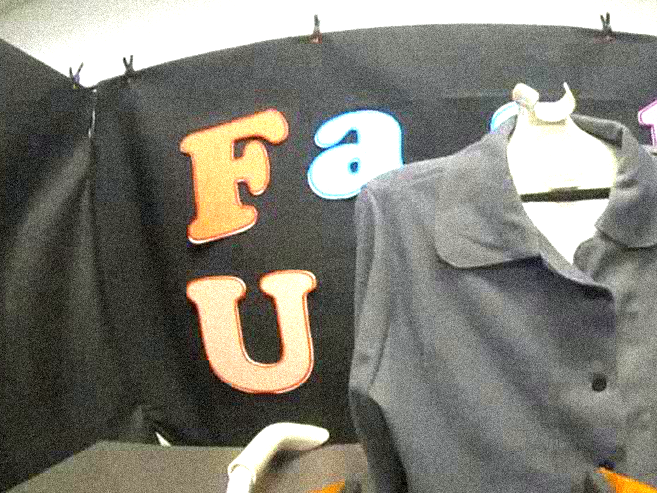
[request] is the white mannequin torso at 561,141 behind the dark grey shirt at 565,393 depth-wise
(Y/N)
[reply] Y.
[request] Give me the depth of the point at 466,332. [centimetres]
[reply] 40.2
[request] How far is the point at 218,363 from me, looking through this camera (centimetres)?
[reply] 119.4
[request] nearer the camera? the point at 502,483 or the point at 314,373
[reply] point at 502,483
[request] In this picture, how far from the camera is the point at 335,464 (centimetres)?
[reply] 59.3
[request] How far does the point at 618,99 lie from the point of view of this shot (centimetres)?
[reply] 99.8
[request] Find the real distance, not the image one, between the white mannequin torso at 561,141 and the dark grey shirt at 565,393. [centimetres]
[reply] 29.9
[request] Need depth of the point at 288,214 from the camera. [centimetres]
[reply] 116.7
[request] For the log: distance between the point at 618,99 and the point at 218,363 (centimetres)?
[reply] 133.6
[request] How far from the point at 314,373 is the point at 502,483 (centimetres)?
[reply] 78.5
